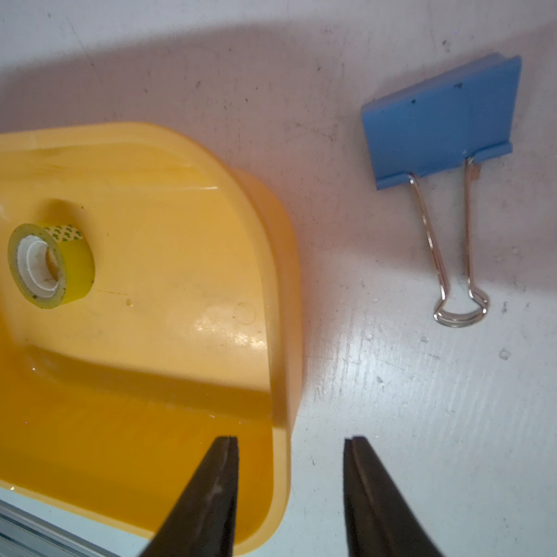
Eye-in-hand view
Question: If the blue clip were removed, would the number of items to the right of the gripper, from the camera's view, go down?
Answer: yes

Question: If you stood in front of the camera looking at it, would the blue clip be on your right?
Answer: no

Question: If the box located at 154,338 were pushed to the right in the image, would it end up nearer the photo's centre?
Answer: yes

